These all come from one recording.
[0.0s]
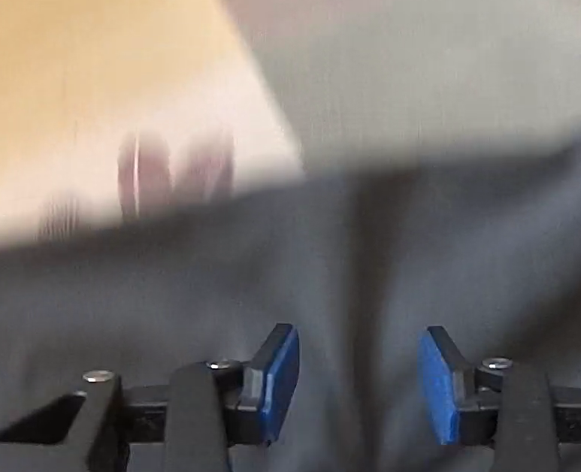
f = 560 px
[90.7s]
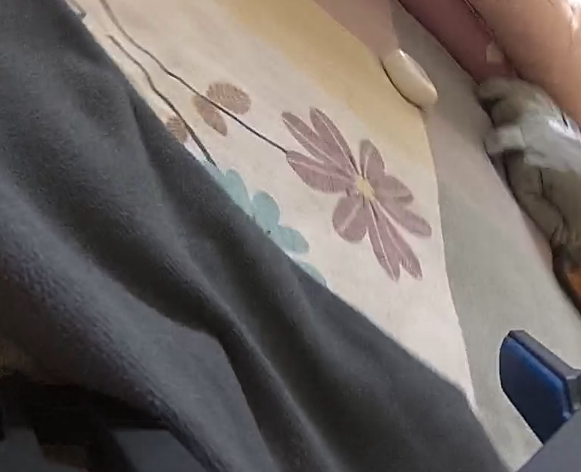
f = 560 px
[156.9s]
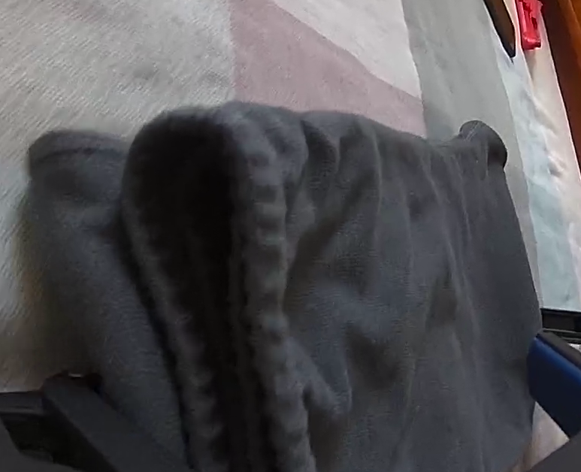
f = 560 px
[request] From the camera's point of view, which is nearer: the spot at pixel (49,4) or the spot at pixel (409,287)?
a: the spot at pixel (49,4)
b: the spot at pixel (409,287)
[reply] a
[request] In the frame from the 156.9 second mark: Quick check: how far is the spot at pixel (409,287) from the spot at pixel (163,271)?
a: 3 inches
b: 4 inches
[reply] b
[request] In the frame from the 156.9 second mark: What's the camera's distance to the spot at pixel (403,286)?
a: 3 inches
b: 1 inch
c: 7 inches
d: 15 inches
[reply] c
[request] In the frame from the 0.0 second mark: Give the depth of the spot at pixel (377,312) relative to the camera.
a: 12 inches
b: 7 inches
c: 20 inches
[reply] b
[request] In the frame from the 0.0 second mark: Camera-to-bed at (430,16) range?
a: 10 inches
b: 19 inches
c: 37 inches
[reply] a
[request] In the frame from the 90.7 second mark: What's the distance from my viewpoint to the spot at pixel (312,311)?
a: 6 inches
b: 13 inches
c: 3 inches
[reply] a
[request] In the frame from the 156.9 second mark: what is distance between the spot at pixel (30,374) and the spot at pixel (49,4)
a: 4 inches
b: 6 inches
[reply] a
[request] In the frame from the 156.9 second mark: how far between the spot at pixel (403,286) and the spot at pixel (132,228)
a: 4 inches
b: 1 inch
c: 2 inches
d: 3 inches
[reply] a
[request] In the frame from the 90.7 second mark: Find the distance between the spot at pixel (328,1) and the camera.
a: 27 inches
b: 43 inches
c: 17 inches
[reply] c
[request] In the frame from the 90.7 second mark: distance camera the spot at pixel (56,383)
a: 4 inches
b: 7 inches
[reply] a
